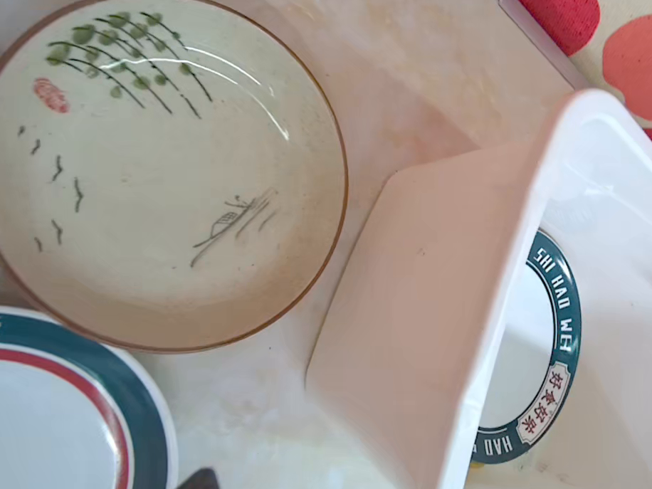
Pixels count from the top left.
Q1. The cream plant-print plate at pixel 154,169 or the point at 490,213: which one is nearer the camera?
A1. The nearer one is the point at 490,213.

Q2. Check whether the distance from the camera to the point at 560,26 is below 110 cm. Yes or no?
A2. Yes

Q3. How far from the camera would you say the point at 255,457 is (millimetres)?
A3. Its depth is about 337 mm.

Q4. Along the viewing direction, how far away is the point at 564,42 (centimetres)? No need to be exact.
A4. It's about 47 cm away.

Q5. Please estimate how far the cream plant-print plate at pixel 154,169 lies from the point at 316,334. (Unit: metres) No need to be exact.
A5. Approximately 0.14 m.

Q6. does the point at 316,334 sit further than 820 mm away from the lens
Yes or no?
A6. No

